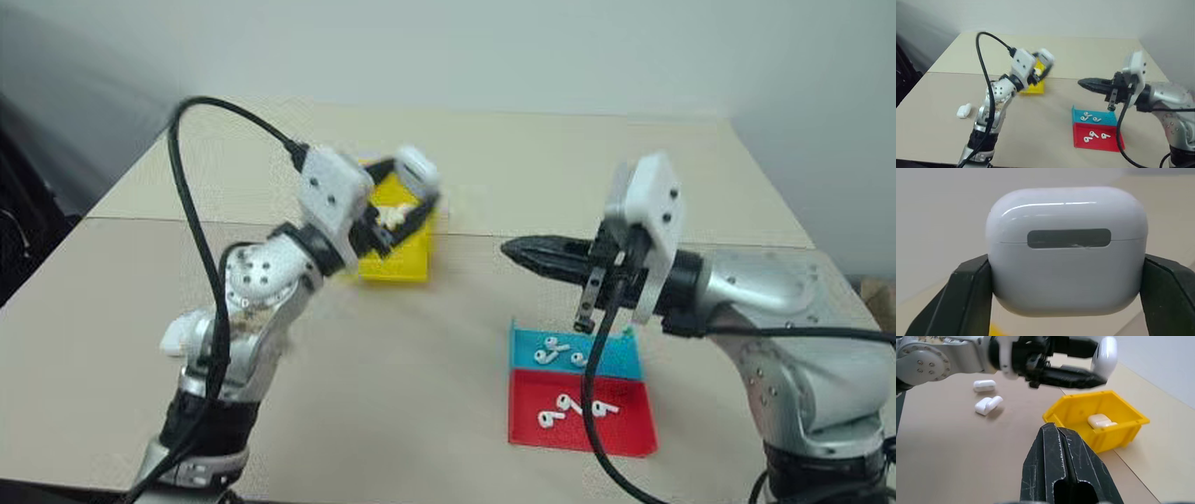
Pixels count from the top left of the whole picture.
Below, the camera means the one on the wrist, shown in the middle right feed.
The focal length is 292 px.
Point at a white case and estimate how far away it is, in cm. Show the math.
Pixel: (1065, 251)
Endpoints: (987, 254), (1145, 249)
Apparent size = √((1145 − 987)² + (254 − 249)²) = 158 px
Actual size ≈ 4.8 cm
Distance = focal length × actual size ÷ apparent size = 292 × 4.8 ÷ 158 = 8.9 cm
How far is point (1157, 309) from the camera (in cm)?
8.3
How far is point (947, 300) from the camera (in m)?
0.068
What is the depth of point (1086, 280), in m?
0.088
